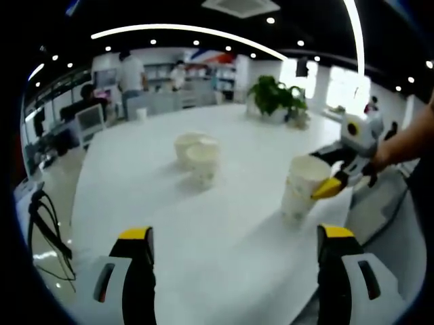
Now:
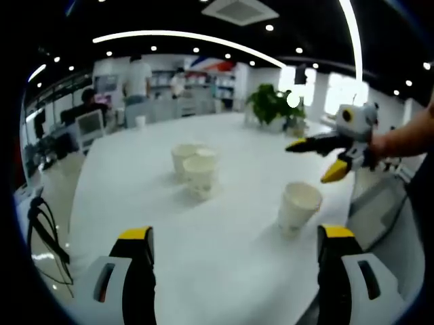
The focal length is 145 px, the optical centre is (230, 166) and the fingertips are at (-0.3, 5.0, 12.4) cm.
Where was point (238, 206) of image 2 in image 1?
[241, 194]
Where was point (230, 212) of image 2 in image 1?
[233, 200]
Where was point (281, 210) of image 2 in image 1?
[285, 196]
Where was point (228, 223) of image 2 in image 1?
[231, 211]
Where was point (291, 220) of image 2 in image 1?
[294, 207]
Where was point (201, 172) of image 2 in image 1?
[204, 161]
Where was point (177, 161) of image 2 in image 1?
[179, 150]
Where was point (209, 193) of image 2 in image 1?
[212, 181]
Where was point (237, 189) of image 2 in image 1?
[239, 178]
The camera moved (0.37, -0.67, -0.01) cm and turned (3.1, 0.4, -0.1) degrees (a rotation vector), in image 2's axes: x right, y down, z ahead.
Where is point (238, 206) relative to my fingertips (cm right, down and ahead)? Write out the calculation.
Match in image 1: (241, 194)
Lens distortion: small
With the camera's turn undone = (241, 194) rotated by (-3.1, -0.4, 0.1) degrees = (240, 202)
Parallax in y = 202 - 206 = -4 px, too small to triangulate
Estimated depth ≈ 31.7 cm
Right of the camera ≈ 1.7 cm
Down from the camera ≈ 9.0 cm
Offset = (right, down, depth) - fingertips = (1.7, 9.0, 31.7) - (-0.3, 5.0, 12.4) = (2.0, 4.0, 19.3) cm
Between the fingers? no
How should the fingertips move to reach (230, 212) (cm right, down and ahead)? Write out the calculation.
Match in image 1: (233, 200)
Lens distortion: small
With the camera's turn undone = (233, 200) rotated by (-3.1, -0.4, 0.1) degrees = (232, 208)
Parallax in y = 208 - 212 = -4 px, too small to triangulate
Estimated depth ≈ 29.9 cm
Right of the camera ≈ -0.2 cm
Down from the camera ≈ 9.9 cm
Offset = (right, down, depth) - fingertips = (-0.2, 9.9, 29.9) - (-0.3, 5.0, 12.4) = (0.1, 4.9, 17.5) cm
Between the fingers? no
